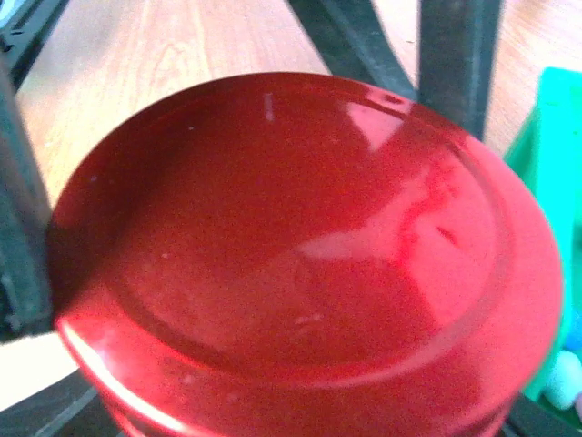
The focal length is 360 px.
distance from camera to point <292, 128> ... 6.5 cm.
closer: point <540, 149> or point <69, 281> ... Point <69, 281>.
range to point <194, 63> ... 32.3 cm.
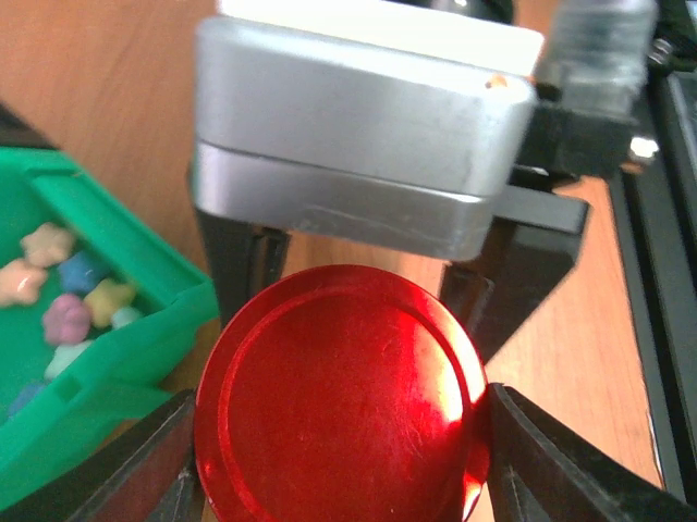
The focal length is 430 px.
distance from camera to point <375, 220> ... 8.3 cm.
closer: point <198, 322> or point <378, 472> ... Point <378, 472>.
range to point <162, 374> ... 19.1 cm.
